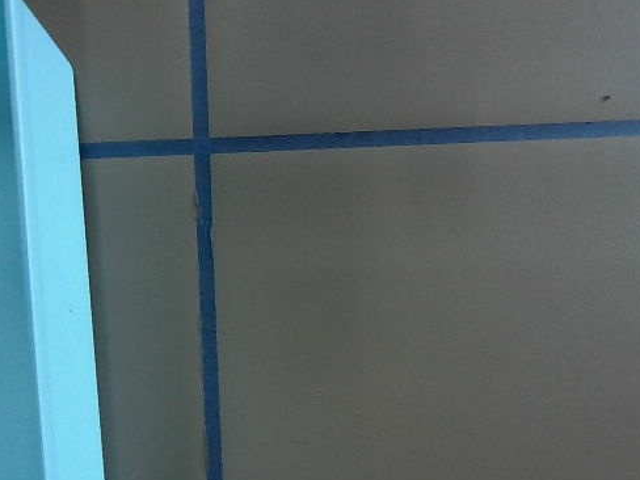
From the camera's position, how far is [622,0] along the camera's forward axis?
402 millimetres

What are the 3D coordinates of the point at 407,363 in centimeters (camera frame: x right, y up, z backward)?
(5.6, -8.0, -38.7)

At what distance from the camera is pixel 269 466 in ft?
1.250

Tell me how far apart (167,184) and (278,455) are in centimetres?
18.7

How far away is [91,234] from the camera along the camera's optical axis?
384 millimetres

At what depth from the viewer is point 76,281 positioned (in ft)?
1.149

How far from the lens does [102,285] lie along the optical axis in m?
0.383

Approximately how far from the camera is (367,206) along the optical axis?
391mm

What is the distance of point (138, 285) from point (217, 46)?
160 mm

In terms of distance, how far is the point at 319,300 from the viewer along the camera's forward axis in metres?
0.387

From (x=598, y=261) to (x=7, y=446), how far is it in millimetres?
394

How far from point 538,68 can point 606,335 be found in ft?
0.583

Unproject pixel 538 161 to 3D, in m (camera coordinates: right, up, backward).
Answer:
(0.141, 0.050, -0.396)

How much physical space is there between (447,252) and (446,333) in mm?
52

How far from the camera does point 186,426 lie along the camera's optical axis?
38.0 centimetres

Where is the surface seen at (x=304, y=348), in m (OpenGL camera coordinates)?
(-0.010, -0.069, -0.385)

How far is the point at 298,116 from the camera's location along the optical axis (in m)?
0.392

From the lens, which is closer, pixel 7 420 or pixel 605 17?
pixel 7 420

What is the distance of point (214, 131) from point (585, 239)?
0.249 metres
